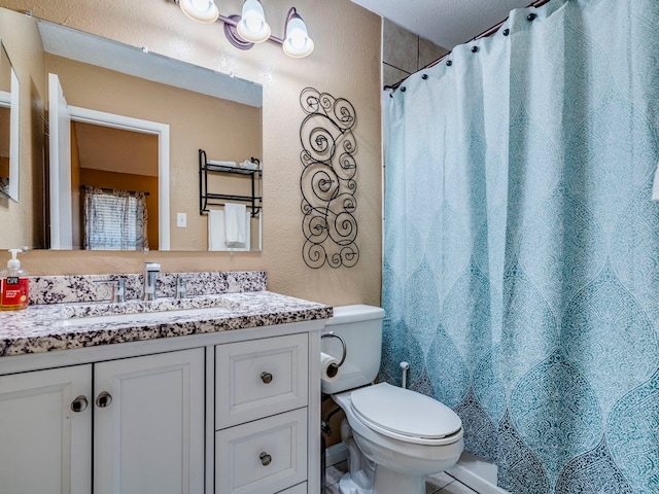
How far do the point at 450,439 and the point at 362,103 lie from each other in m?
1.64

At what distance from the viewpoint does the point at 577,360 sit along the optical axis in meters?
1.12

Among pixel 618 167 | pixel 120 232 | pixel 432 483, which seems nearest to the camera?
pixel 618 167

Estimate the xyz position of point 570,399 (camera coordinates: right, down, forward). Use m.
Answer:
(0.79, 0.50, 1.13)

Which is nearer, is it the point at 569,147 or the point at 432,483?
the point at 569,147

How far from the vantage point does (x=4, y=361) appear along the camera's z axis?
0.71 m

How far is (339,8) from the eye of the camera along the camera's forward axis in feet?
5.91

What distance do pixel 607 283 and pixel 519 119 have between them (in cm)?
64

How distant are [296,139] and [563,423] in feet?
5.03

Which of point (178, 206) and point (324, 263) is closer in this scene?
point (178, 206)

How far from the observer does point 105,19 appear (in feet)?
4.09

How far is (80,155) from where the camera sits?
3.99 feet

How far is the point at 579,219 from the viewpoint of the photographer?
1136 mm

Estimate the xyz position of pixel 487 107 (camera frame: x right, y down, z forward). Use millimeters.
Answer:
(651, -575, 1425)

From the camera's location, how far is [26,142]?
112 cm

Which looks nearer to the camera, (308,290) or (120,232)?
(120,232)

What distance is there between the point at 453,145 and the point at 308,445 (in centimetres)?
135

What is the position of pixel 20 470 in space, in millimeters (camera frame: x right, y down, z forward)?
(-661, 479, 739)

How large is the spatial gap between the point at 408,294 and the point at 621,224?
936mm

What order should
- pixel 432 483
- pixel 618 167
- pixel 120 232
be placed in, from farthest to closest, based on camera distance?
pixel 432 483
pixel 120 232
pixel 618 167

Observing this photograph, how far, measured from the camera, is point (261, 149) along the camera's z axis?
157 centimetres

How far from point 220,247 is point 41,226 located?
0.59 m

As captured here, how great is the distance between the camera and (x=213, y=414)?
95 centimetres
